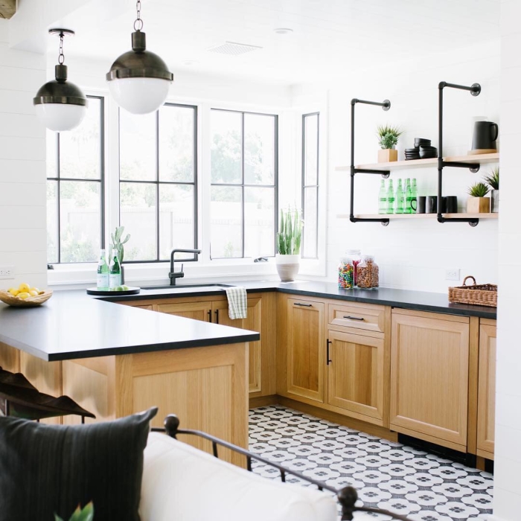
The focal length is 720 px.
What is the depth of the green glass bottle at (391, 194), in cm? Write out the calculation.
Opposite edges: (390, 178), (391, 214)
Physical size: about 24.7 cm
Size in the image = sqrt((391 - 390)^2 + (214 - 178)^2) = 36 px
Depth = focal length * physical size / size in the image = 720 * 24.7 / 36 = 494.0 cm
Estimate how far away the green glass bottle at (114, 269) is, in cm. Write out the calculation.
Opposite edges: (115, 249), (115, 289)
Physical size: about 27.3 cm
Size in the image = 289 - 249 = 40 px
Depth = focal length * physical size / size in the image = 720 * 27.3 / 40 = 491.4 cm
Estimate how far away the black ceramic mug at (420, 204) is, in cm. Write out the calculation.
Opposite edges: (421, 196), (420, 213)
Physical size: about 11.8 cm
Size in the image = sqrt((421 - 420)^2 + (213 - 196)^2) = 17 px
Depth = focal length * physical size / size in the image = 720 * 11.8 / 17 = 499.8 cm
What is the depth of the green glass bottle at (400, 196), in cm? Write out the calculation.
Opposite edges: (399, 178), (399, 213)
Physical size: about 24.3 cm
Size in the image = 213 - 178 = 35 px
Depth = focal length * physical size / size in the image = 720 * 24.3 / 35 = 499.9 cm
